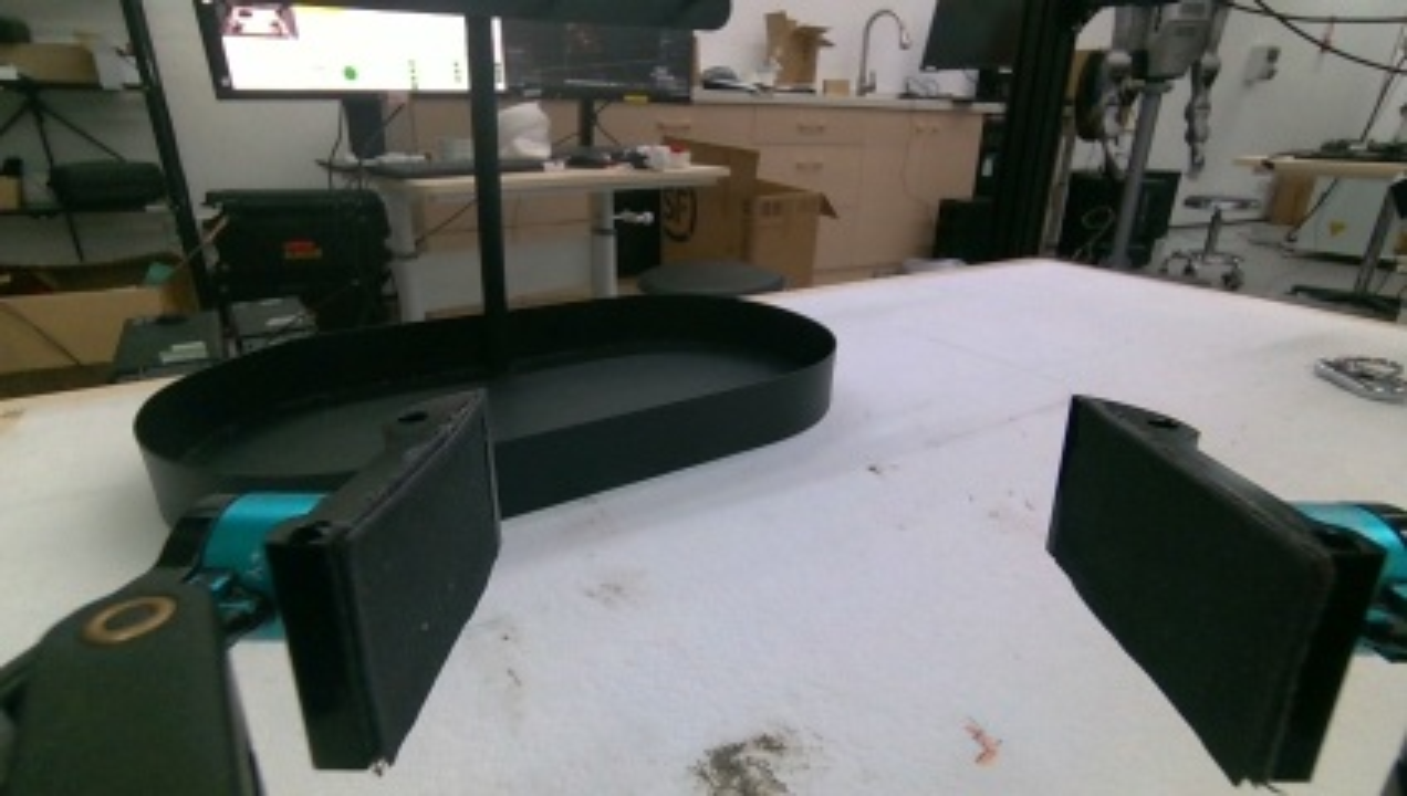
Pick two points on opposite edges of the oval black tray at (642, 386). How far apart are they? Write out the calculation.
True size ≈ 25.7 cm
Opposite edges: (144, 459), (829, 373)
Size in the image = √((829 − 144)² + (459 − 373)²) = 690 px
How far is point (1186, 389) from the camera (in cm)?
39.0
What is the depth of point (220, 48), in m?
1.349
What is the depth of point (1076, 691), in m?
0.183
